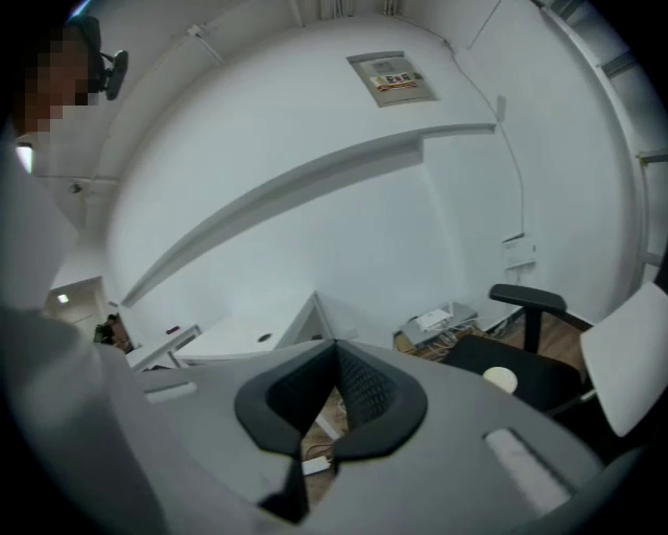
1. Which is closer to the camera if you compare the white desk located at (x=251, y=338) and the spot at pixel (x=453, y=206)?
white desk located at (x=251, y=338)
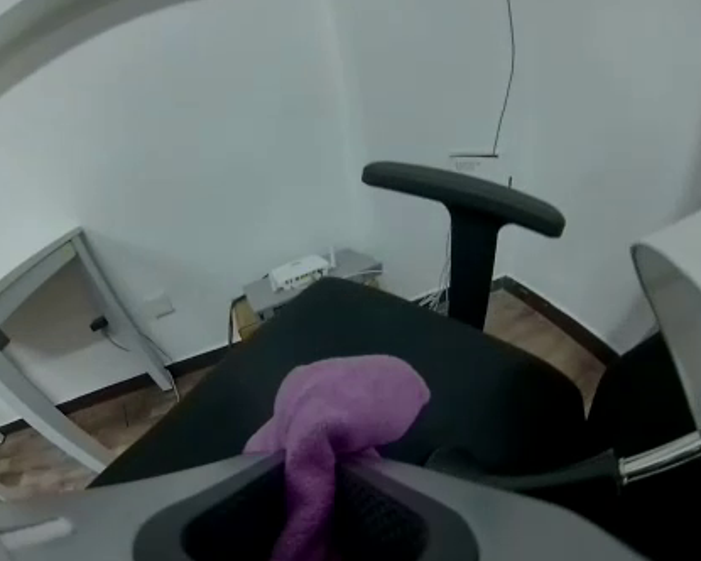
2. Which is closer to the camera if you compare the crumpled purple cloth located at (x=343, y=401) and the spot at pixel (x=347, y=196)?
crumpled purple cloth located at (x=343, y=401)
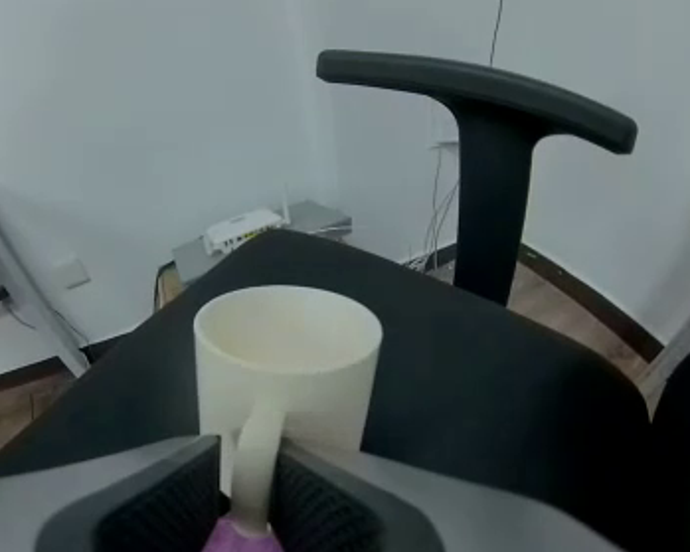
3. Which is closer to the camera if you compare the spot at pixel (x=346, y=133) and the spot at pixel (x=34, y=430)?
spot at pixel (x=34, y=430)
